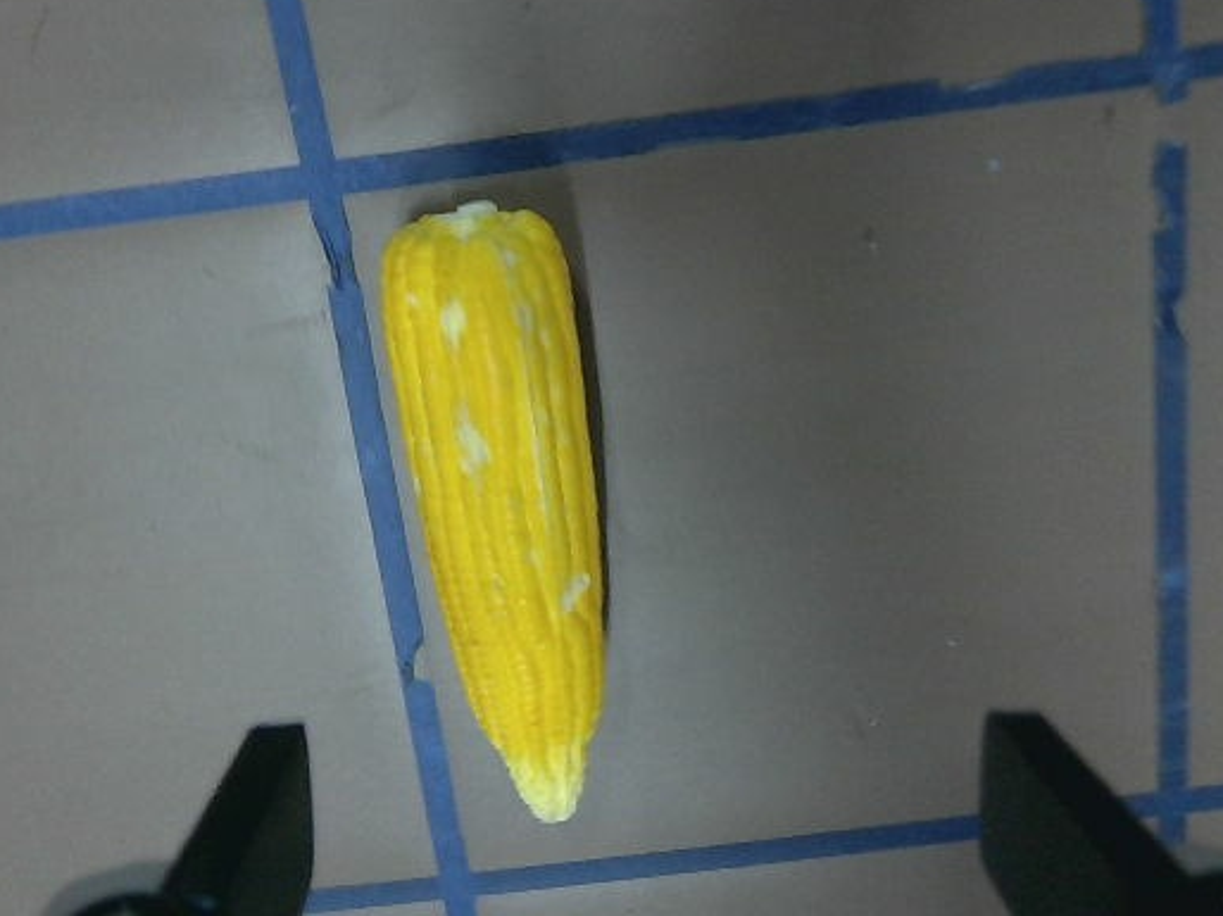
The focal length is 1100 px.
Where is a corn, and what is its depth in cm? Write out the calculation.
Location: (484, 350)
Endpoints: (424, 525), (596, 500)
Apparent size = sqrt((596 - 424)^2 + (525 - 500)^2) = 174 px
Actual size: about 4.8 cm
Depth = focal length * actual size / apparent size = 1100 * 4.8 / 174 = 30.3 cm
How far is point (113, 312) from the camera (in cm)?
32.2
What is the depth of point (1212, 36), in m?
0.30
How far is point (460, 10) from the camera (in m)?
0.30
